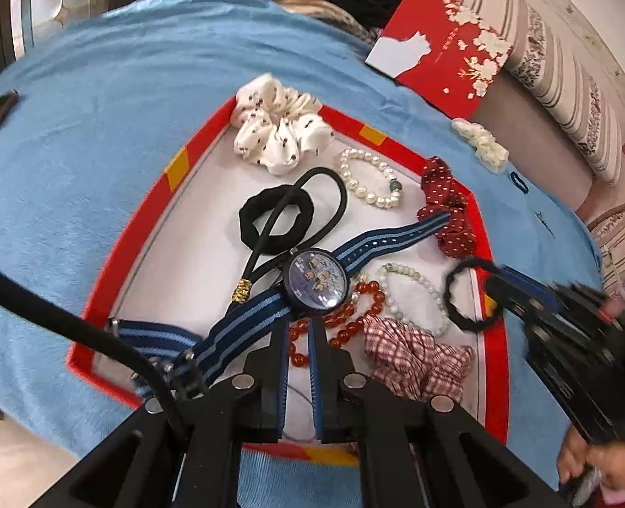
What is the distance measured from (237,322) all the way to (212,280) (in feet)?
0.109

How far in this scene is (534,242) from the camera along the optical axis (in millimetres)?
345

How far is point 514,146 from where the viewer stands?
54.0 centimetres

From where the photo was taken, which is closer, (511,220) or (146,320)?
(146,320)

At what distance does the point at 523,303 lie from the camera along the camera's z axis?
139mm

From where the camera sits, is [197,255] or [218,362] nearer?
[218,362]

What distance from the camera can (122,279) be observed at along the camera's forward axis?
0.120 metres

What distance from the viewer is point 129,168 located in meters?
0.160

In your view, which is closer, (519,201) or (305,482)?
(305,482)

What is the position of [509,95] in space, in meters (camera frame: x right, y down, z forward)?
(0.473, -0.373, 0.464)

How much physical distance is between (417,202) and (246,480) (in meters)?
0.262

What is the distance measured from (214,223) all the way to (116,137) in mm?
118

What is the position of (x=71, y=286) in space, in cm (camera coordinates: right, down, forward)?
(-13.5, 1.8, 11.4)

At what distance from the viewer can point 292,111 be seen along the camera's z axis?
0.658 feet

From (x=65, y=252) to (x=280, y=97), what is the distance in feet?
0.613

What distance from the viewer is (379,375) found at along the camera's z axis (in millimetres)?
132

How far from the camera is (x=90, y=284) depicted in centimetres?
11.9

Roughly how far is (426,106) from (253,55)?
1.029 feet

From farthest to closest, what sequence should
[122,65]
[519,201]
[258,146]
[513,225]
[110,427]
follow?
[519,201]
[513,225]
[122,65]
[258,146]
[110,427]

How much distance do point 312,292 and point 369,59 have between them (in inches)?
18.84

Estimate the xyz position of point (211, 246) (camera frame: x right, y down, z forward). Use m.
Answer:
(-0.058, -0.004, 0.155)

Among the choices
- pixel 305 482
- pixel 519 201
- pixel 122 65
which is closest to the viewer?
pixel 305 482

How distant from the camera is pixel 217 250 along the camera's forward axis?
0.510 ft
